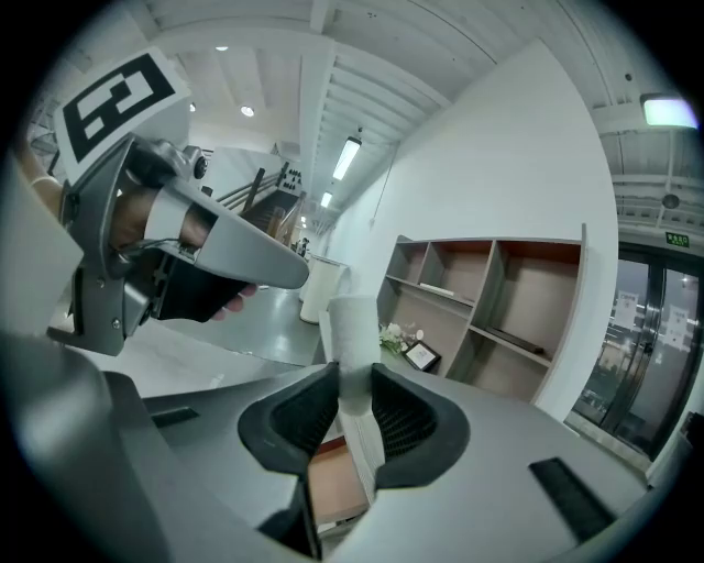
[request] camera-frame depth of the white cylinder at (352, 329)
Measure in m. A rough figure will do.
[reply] roughly 0.1 m
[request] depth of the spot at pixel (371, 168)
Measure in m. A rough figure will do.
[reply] roughly 2.6 m
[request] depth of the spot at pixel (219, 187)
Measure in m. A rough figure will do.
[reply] roughly 2.3 m
